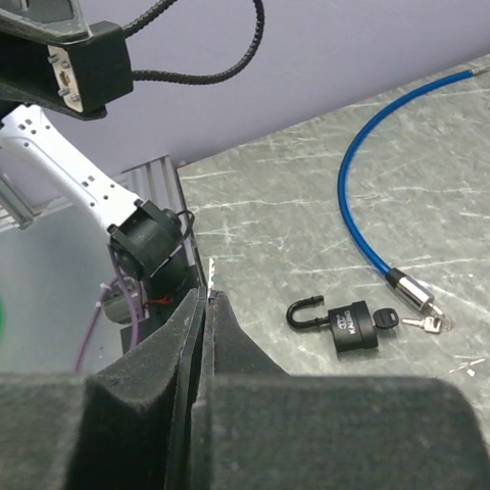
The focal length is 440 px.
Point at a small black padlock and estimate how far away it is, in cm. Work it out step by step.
Position in the image: (350, 319)
Opposite edges: (287, 319), (374, 329)
Span in the image = √((374 − 287)² + (329 − 319)²) = 88 px
Real span ≈ 10.9 cm
Depth = focal length × real span / span in the image = 440 × 10.9 / 88 = 54.5 cm
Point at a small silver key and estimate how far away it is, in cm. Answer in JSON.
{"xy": [431, 322], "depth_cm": 52.3}
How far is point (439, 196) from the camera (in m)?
0.634
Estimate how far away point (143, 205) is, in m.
0.547
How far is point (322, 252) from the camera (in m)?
0.625
